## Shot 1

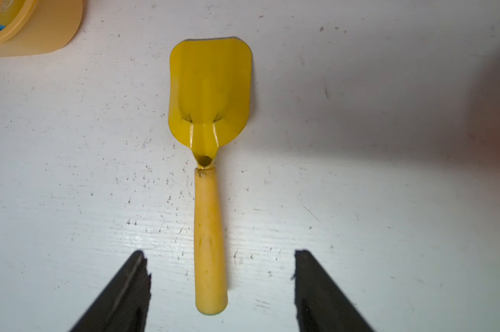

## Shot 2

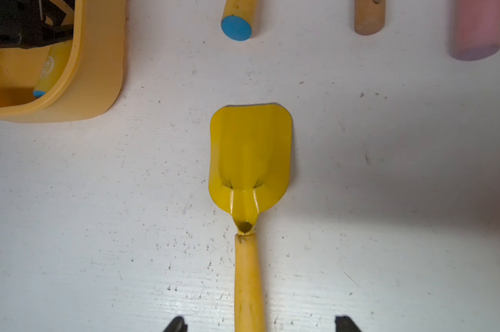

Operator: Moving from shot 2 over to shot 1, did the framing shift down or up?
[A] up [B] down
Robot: [B]
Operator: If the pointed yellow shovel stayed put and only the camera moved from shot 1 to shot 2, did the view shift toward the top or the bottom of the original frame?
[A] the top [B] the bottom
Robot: [A]
